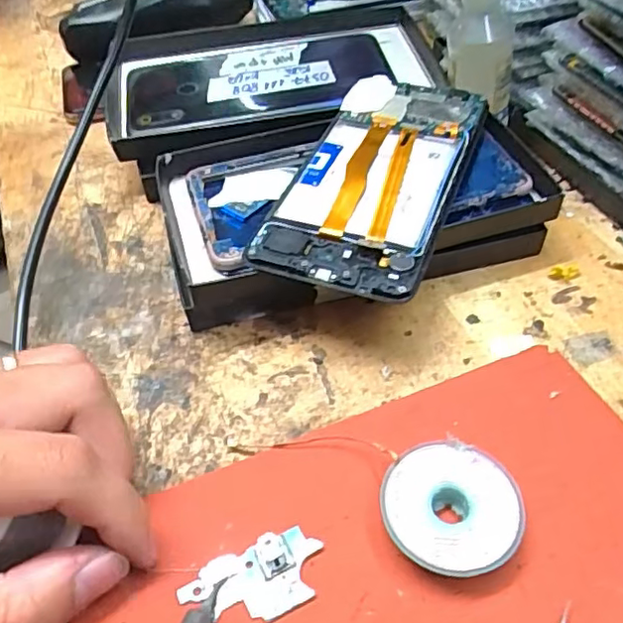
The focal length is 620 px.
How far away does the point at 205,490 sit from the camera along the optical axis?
0.222 m

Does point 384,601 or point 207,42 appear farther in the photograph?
point 207,42

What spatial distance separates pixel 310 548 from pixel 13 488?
9.3 cm

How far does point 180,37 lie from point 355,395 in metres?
0.265

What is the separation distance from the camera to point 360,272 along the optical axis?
246 millimetres

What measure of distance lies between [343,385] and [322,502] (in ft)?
0.181

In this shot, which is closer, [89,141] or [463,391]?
[463,391]

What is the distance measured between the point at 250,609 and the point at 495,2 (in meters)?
0.290

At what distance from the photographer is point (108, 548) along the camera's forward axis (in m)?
0.190

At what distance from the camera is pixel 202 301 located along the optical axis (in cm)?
26.3

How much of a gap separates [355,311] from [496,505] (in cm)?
11.0

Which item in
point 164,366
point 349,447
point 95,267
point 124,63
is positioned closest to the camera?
point 349,447

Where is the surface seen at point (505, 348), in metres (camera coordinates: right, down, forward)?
(0.082, 0.016, 0.263)

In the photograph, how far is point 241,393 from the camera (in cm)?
25.6

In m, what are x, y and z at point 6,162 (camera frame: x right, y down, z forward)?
(-0.186, -0.091, 0.379)

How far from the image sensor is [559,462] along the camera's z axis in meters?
0.222

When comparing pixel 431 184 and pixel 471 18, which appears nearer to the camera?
pixel 431 184

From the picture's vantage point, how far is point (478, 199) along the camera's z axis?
0.287 metres

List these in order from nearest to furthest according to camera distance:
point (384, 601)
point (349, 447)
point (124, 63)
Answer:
point (384, 601) → point (349, 447) → point (124, 63)

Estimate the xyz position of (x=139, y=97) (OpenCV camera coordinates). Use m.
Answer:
(-0.097, -0.120, 0.350)

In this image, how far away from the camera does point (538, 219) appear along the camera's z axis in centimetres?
28.2

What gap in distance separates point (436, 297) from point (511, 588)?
0.131 m

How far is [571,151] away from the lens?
0.321 m
